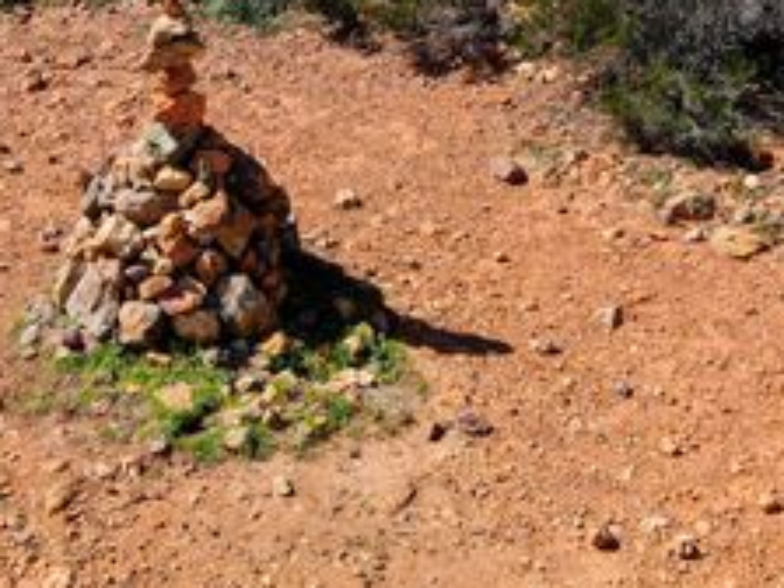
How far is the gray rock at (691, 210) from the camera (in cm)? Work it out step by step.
Endpoints: (660, 210), (716, 204)
Physical size ≈ 35.4 cm
Size in the image = √((716 - 660)² + (210 - 204)²) = 56 px
Focal length ≈ 1250 px
Depth = focal length × physical size / size in the image = 1250 × 35.4 / 56 = 790.2 cm
